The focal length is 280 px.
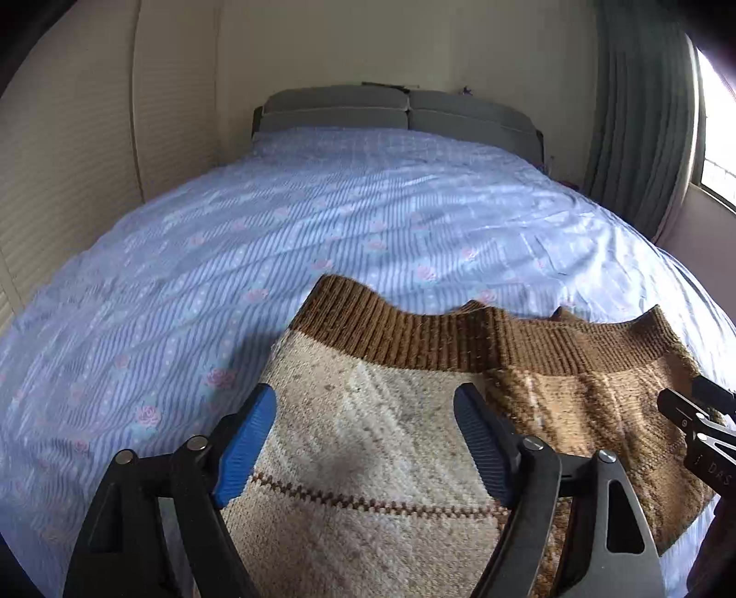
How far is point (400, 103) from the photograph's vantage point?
137.8 centimetres

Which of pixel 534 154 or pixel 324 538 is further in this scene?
pixel 534 154

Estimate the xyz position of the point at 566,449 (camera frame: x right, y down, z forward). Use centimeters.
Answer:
(11.3, 7.6, 11.5)

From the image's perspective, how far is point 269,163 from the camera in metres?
0.87

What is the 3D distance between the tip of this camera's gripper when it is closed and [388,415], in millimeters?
26

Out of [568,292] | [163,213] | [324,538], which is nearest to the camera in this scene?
[324,538]

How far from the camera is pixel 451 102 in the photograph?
1.36 metres

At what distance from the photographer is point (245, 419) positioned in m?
0.08

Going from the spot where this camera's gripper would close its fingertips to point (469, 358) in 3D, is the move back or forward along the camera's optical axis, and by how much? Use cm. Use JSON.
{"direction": "forward", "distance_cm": 3.8}

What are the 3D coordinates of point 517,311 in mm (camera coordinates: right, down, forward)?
(138, -1, 229)

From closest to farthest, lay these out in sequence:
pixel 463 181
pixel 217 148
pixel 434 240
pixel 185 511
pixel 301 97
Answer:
1. pixel 185 511
2. pixel 434 240
3. pixel 463 181
4. pixel 301 97
5. pixel 217 148

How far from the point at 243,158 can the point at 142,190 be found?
1.980ft

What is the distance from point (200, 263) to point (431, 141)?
1252 millimetres

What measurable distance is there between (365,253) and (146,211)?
2.008ft

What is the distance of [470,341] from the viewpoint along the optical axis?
17.8 centimetres

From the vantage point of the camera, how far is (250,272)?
0.870 feet

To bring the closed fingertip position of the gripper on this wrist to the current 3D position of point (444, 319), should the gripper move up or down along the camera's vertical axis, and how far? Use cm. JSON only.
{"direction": "up", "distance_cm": 3.0}

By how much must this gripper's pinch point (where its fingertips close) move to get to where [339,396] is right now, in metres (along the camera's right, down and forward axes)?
(-0.013, 0.009, 0.015)

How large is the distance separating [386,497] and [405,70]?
2.17m

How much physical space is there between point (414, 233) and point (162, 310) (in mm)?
298

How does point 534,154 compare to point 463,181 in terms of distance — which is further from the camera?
point 534,154

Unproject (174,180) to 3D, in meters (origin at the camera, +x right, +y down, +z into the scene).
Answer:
(-1.164, -0.812, 1.307)

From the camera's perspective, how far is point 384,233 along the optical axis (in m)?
0.34

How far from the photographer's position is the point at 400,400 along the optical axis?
148 millimetres

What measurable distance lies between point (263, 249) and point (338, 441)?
248mm

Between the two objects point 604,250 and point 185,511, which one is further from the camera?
point 604,250

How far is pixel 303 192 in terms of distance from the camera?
0.49m
